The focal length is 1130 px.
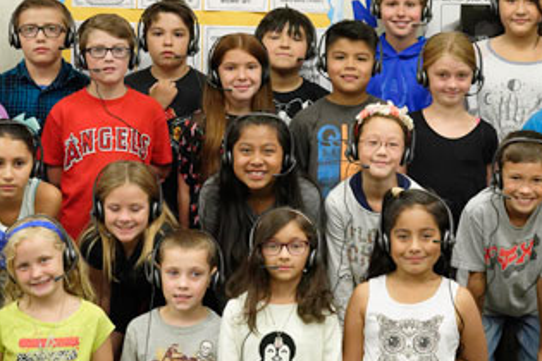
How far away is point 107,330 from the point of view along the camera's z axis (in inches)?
127

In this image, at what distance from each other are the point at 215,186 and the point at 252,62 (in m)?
0.43

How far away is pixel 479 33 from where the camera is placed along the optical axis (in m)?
4.29

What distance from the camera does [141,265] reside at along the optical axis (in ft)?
11.2

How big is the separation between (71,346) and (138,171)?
0.55 m

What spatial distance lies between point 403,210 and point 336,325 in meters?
0.37

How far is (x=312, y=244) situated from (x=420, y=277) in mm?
321

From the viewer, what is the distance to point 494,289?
3473mm

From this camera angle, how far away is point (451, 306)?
3142 mm

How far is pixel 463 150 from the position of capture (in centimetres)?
360

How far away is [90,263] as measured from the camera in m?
3.49

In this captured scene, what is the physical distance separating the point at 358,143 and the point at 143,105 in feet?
2.53

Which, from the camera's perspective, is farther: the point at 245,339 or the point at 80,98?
the point at 80,98

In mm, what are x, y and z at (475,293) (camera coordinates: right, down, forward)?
(627, 345, 3455)

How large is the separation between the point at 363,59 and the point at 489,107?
0.54 meters

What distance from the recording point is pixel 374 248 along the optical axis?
328 cm

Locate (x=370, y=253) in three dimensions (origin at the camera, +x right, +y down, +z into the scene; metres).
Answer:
(0.30, 0.22, 3.41)

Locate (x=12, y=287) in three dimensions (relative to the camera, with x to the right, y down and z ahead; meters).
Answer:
(-0.73, 0.30, 3.30)

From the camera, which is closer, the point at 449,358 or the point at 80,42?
the point at 449,358

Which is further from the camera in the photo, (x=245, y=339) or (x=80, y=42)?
(x=80, y=42)

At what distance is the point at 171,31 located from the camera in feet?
12.9
